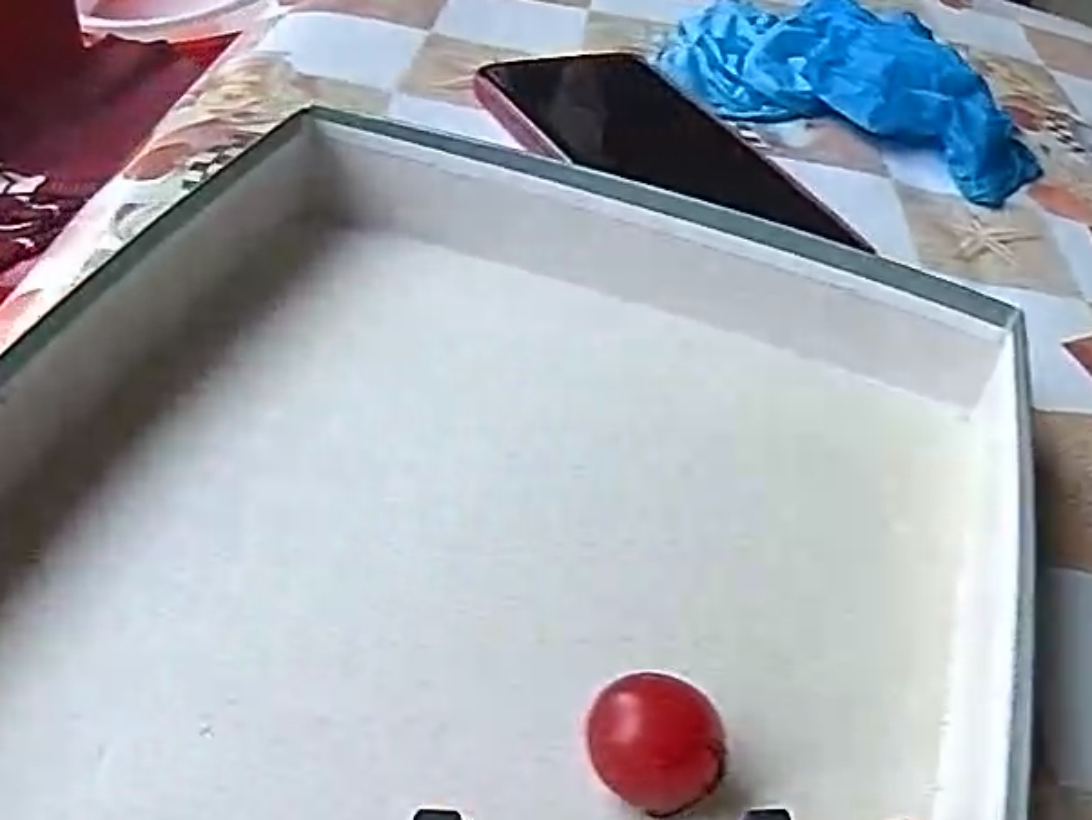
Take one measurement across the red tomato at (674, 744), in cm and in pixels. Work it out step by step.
True span ≈ 2.4 cm
Opposite edges: (585, 744), (726, 744)
Span in the image = 726 − 585 = 141 px
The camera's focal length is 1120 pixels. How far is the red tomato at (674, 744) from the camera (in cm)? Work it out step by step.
Depth = focal length × true span ÷ span in the image = 1120 × 2.4 ÷ 141 = 19.1 cm
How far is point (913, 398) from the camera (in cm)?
29.6
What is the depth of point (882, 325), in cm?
28.9
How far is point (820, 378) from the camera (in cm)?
29.6
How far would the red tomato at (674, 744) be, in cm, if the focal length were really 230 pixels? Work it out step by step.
Depth = focal length × true span ÷ span in the image = 230 × 2.4 ÷ 141 = 3.9 cm
